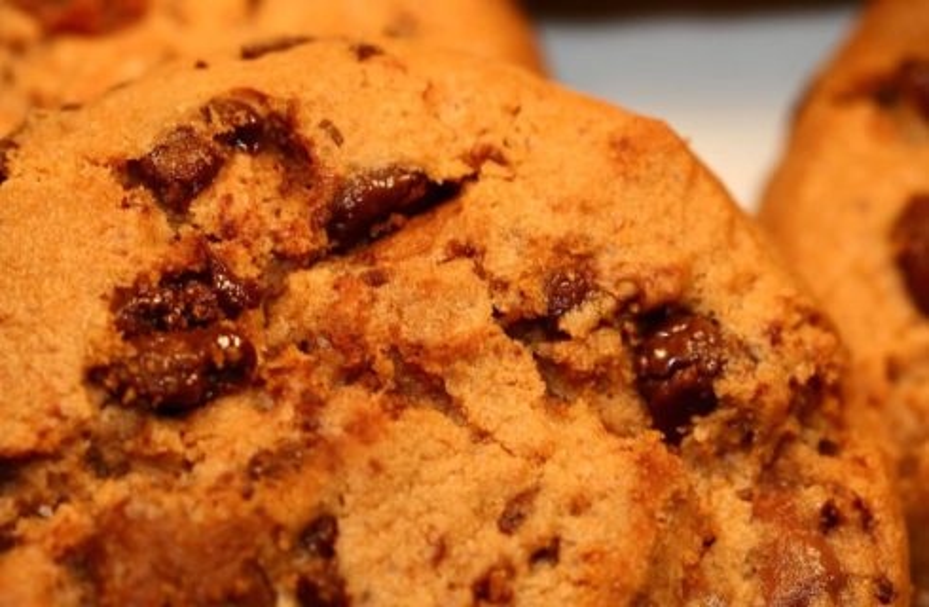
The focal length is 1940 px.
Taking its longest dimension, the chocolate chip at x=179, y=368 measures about 1.1 centimetres.
